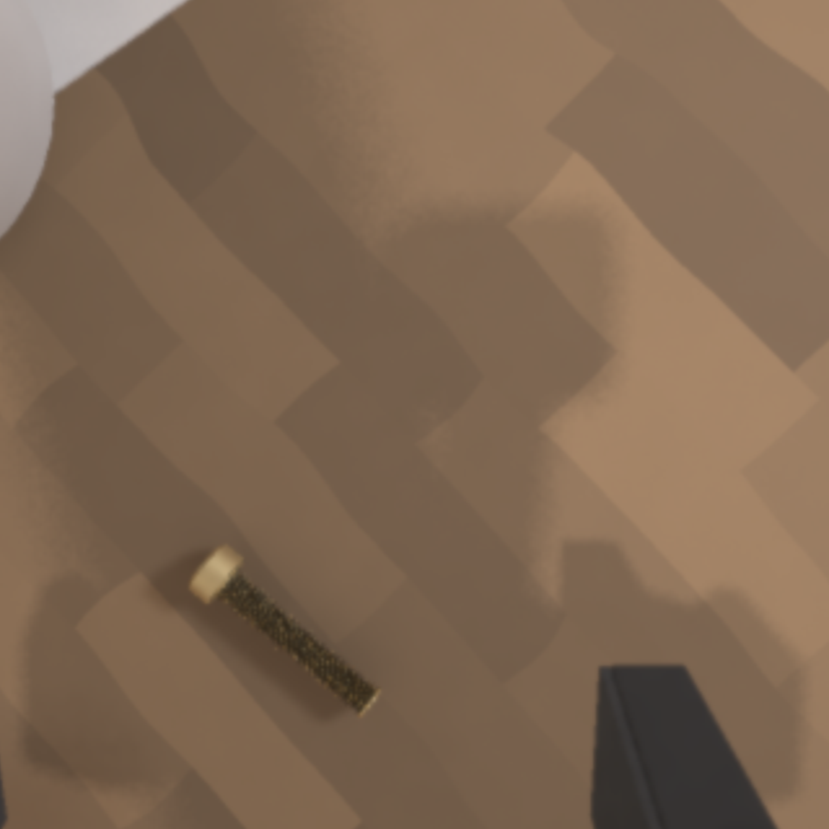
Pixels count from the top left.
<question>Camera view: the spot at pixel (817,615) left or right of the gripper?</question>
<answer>right</answer>
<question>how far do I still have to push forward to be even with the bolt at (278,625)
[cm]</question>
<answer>6.2 cm</answer>
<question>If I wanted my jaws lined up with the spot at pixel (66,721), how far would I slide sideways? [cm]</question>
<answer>left by 4.5 cm</answer>
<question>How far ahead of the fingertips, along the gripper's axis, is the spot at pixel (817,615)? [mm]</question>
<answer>58 mm</answer>
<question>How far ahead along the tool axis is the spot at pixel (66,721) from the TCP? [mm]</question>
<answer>67 mm</answer>
